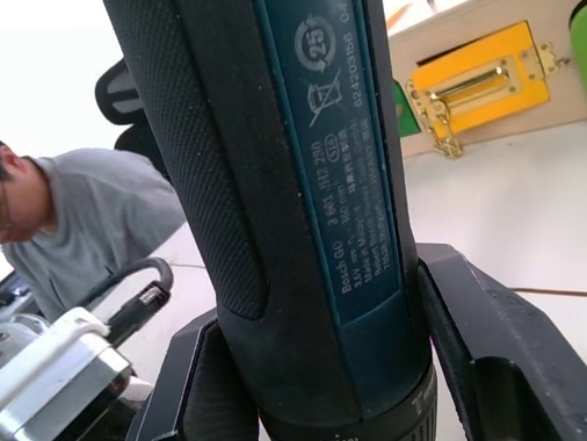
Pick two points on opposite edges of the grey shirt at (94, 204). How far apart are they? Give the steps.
Physical size ≈ 36.5 cm
Edge pixels: (11, 263), (151, 165)
Size in pixels = √((151 - 11)² + (263 - 165)²) = 171 px
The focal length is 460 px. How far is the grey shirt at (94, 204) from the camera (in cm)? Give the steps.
Distance = focal length × physical size / size in pixels = 460 × 36.5 / 171 = 98.2 cm
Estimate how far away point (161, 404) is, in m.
0.065
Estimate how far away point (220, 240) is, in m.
0.062
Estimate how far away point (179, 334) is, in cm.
8.2
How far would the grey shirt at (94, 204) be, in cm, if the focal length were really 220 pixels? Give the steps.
Distance = focal length × physical size / size in pixels = 220 × 36.5 / 171 = 47.0 cm
